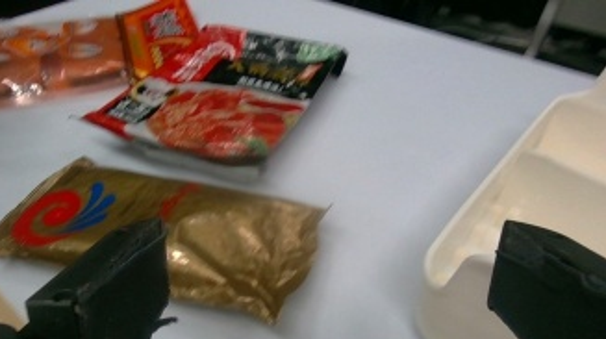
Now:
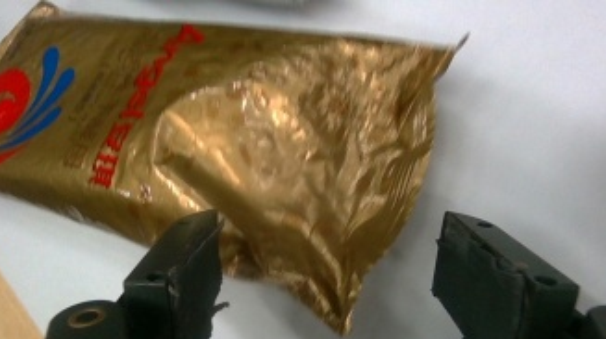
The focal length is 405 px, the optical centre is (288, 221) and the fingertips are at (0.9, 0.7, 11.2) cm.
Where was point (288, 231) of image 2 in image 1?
[246, 283]
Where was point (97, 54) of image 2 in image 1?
[132, 189]
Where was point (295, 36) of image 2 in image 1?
[251, 195]
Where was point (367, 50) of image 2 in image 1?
[287, 206]
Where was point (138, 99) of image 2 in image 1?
[163, 213]
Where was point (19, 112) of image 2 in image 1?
[72, 214]
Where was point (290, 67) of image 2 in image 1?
[249, 208]
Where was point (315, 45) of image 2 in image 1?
[261, 200]
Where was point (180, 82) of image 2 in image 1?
[189, 208]
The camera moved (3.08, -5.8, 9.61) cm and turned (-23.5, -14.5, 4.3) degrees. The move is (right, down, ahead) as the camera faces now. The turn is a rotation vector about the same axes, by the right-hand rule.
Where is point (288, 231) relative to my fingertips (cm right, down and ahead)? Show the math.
Match in image 1: (246, 283)
Lens distortion: small
Corrected for the turn = (246, 283) rotated by (23.5, 14.5, -4.3) degrees = (349, 112)
Disparity in y = 112 − 231 = -119 px
Pixels from centre = 112 − 221 = -109 px
Depth = (focal length × move down − pixels from centre × move ahead) / disparity = (405 × (-5.8) − (-109) × 9.61) / (-119) = (-2349 − (-1047.49)) / (-119) = -1301.51 / (-119) = 10.9 cm
Right of the camera = (x − centre x) × depth / focal length = (288 − 288) × 10.9 / 405 = 0.0 cm
Down from the camera = (y − centre y) × depth / focal length = (231 − 221) × 10.9 / 405 = 0.3 cm
Offset = (right, down, depth) − fingertips = (0.0, 0.3, 10.9) − (0.9, 0.7, 11.2) = (-0.9, -0.4, -0.3) cm
Is that point where the fingertips would close? yes
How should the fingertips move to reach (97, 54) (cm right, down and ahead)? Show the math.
Match in image 1: (132, 189)
Lens distortion: small
Corrected for the turn = (132, 189) rotated by (23.5, 14.5, -4.3) degrees = (223, 23)
Disparity in x = 223 − 97 = 126 px
Pixels from centre = 223 − 288 = -65 px
Depth = (focal length × move right − pixels from centre × move ahead) / disparity = (405 × 3.08 − (-65) × 9.61) / 126 = (1247.4 − (-624.65)) / 126 = 1872.05 / 126 = 14.9 cm
Right of the camera = (x − centre x) × depth / focal length = (97 − 288) × 14.9 / 405 = -7.0 cm
Down from the camera = (y − centre y) × depth / focal length = (54 − 221) × 14.9 / 405 = -6.1 cm
Offset = (right, down, depth) − fingertips = (-7.0, -6.1, 14.9) − (0.9, 0.7, 11.2) = (-7.9, -6.8, 3.7) cm
Is that point where the fingertips would close? no
